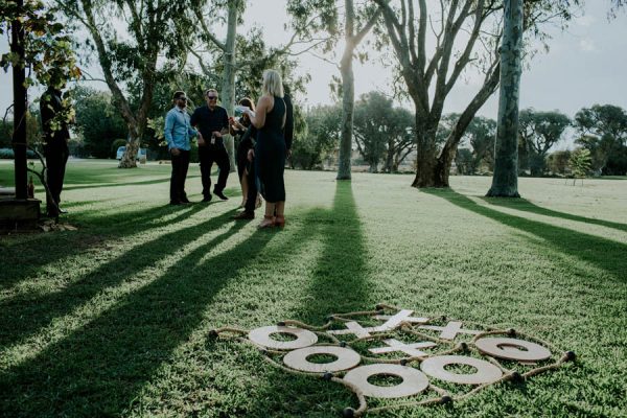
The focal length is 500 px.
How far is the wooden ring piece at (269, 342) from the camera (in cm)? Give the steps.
Opposite edges: (247, 335), (317, 340)
Physical size: about 40.0 cm
Size in the image = sqrt((317 - 247)^2 + (340 - 335)^2) = 70 px
Distance from the camera = focal length * physical size / size in the image = 500 * 40.0 / 70 = 285.7 cm
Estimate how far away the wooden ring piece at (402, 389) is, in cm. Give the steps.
Opposite edges: (343, 379), (428, 379)
Physical size: about 39.5 cm
Size in the image = 428 - 343 = 85 px
Distance from the camera = focal length * physical size / size in the image = 500 * 39.5 / 85 = 232.4 cm
